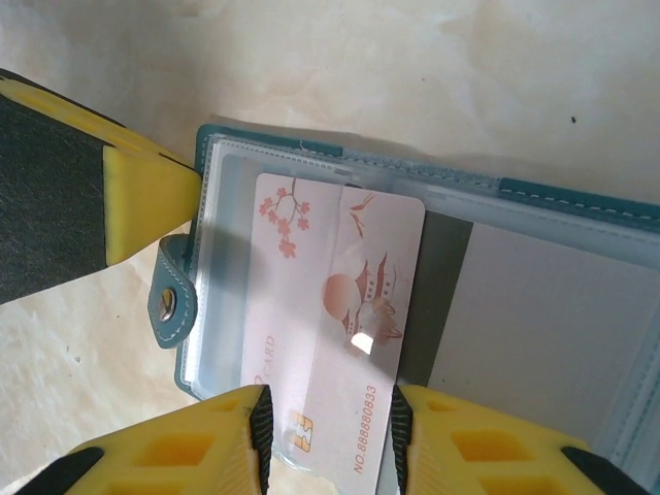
- depth at the pale pink card at column 330, row 310: 120 mm.
- far object the spot at column 365, row 137 vs the open card holder at column 578, row 197: The spot at column 365, row 137.
- the spot at column 208, row 413 camera distance: 76 mm.
- distance from the open card holder at column 578, row 197 to the spot at column 208, row 413: 91 mm.
- the spot at column 260, row 252 depth (from camera): 132 mm.
